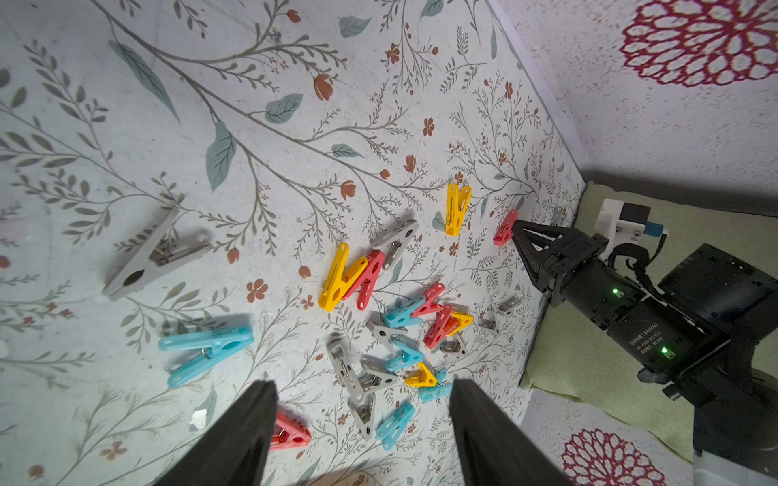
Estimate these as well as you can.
If the teal-blue clothespin at pixel (390,429) started tipping sideways toward the grey clothespin at pixel (142,270), which side of the teal-blue clothespin at pixel (390,429), right or left as the camera sees it, would need a brace? -> Left.
If y counts upward from the bottom of the image, does min(y of the grey clothespin at pixel (142,270), y of the teal clothespin at pixel (409,357)) equal the y of the grey clothespin at pixel (142,270)? -> No.
If this photo were mirrored horizontally, which would appear on the right, the teal clothespin at pixel (409,357) or the grey clothespin at pixel (142,270)? -> The grey clothespin.
Moving straight at a fixed speed, which of the teal-blue clothespin at pixel (390,429) or the grey clothespin at pixel (142,270) would take the camera more seconds to touch? -> The teal-blue clothespin.
With equal real widths, which would appear wider in the image: the teal-blue clothespin at pixel (390,429) or the grey clothespin at pixel (142,270)? -> The grey clothespin.
